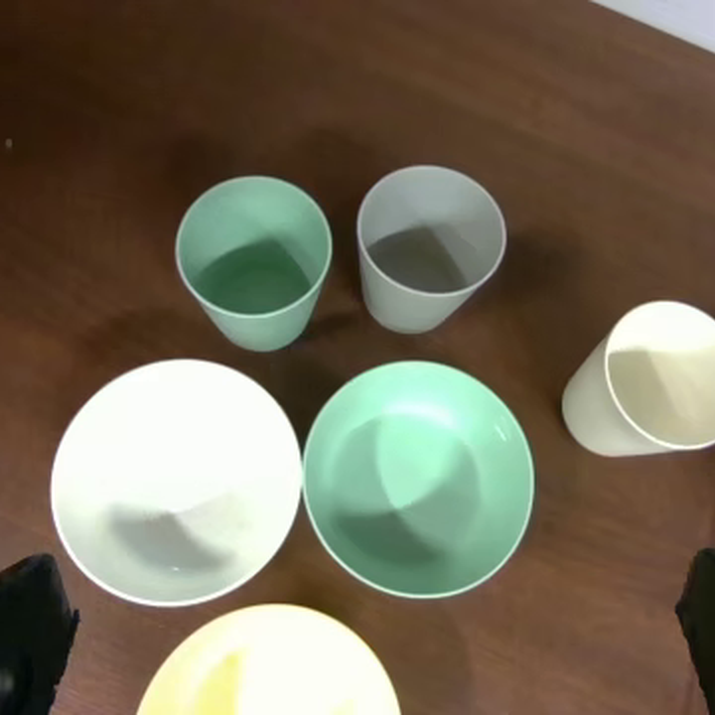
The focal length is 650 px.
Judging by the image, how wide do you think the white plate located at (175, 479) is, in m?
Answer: about 0.12 m
